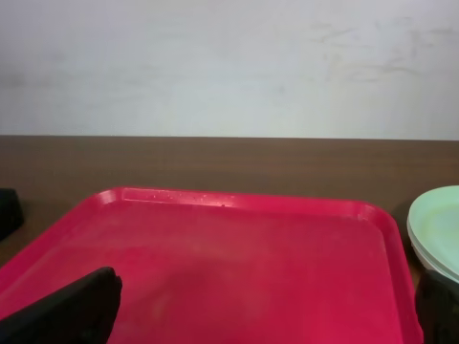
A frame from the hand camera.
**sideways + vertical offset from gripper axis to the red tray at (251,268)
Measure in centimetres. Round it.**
Left 2 centimetres and down 16 centimetres.

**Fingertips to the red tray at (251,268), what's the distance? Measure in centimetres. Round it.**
Approx. 24 centimetres.

